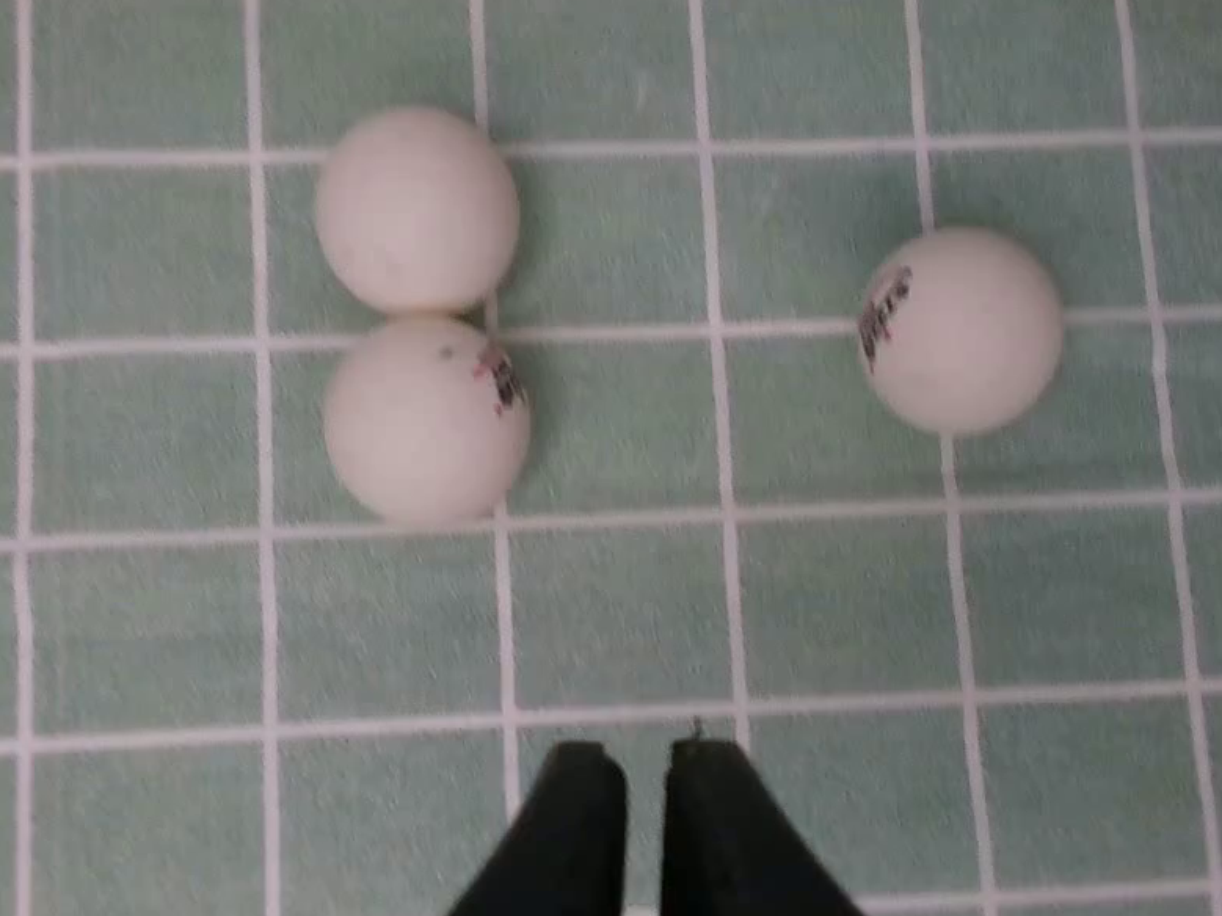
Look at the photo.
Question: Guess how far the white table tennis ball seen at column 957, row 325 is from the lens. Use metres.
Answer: roughly 0.267 metres

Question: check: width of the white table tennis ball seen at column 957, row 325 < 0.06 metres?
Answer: yes

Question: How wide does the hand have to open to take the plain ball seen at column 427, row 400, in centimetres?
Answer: roughly 3.9 centimetres

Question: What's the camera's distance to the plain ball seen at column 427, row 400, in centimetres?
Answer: roughly 25.9 centimetres

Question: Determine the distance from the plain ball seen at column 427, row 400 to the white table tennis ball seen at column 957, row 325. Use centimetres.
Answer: roughly 10.0 centimetres

